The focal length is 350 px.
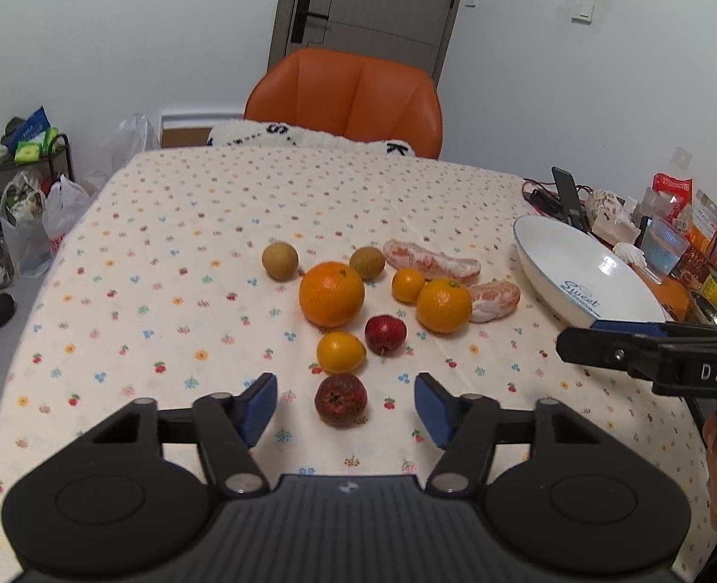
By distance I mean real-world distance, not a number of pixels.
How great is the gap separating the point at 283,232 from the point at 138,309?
0.15m

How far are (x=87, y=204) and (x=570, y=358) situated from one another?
154.2 centimetres

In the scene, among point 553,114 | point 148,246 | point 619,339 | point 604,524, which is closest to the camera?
point 604,524

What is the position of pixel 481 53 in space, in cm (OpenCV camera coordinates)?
(58.5, -111.5, 130.0)

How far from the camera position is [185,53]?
3.880 feet

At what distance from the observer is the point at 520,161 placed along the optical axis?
122.9 centimetres

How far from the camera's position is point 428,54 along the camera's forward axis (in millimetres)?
1536

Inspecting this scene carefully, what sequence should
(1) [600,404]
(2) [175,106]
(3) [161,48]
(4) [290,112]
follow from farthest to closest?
1. (2) [175,106]
2. (3) [161,48]
3. (4) [290,112]
4. (1) [600,404]

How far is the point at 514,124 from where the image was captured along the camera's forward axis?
1.23 meters

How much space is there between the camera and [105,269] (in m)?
0.22

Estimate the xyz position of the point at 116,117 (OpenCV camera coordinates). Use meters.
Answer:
(-1.149, -0.841, 1.231)

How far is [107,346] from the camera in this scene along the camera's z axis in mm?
172

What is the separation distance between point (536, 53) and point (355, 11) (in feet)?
2.81

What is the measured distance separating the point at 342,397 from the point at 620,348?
143 millimetres

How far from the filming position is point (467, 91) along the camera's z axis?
1.45 m

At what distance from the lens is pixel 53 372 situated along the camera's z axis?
145mm

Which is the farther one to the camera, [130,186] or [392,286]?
[130,186]

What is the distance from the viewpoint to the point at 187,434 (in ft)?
0.30

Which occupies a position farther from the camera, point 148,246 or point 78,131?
point 78,131

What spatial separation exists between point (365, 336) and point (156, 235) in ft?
0.66

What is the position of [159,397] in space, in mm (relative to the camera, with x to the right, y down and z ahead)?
(-105, 56, 159)

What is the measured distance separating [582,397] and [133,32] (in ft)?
6.17

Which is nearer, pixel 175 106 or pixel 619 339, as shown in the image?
pixel 619 339
